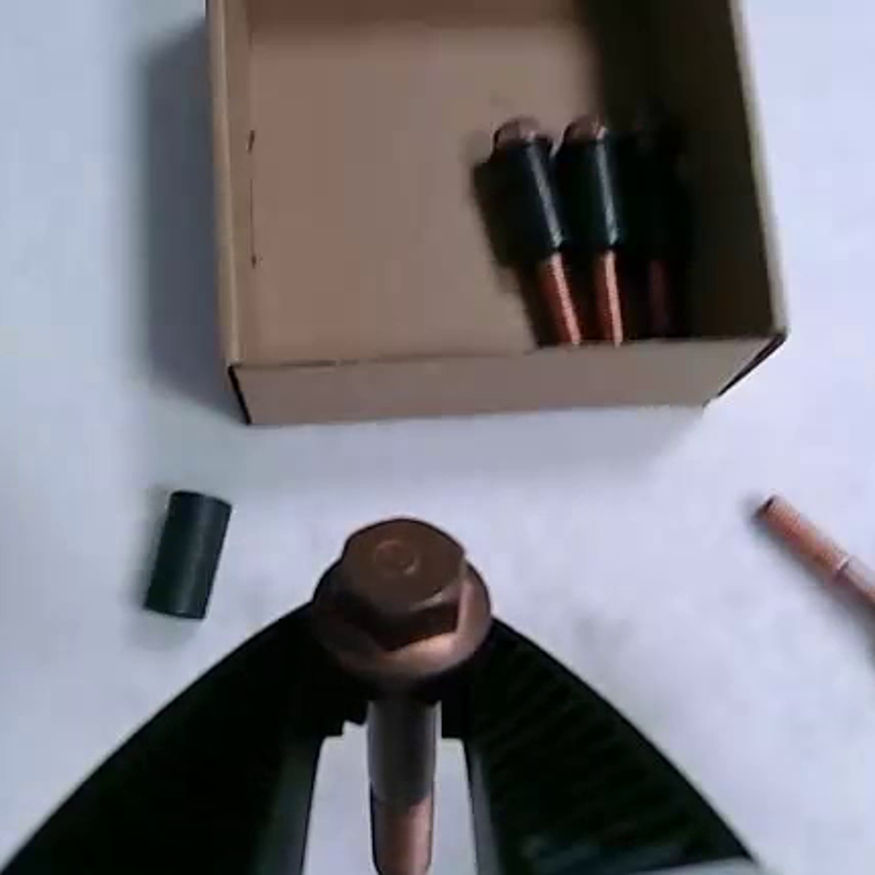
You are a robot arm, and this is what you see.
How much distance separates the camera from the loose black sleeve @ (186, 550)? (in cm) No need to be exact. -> Roughly 29 centimetres.
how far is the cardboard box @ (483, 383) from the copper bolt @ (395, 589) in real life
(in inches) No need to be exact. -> Roughly 7 inches.
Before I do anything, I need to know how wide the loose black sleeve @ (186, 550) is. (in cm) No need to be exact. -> Roughly 2 centimetres.
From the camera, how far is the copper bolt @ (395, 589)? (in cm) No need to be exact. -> Roughly 11 centimetres.
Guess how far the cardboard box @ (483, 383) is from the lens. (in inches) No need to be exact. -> Roughly 11 inches.
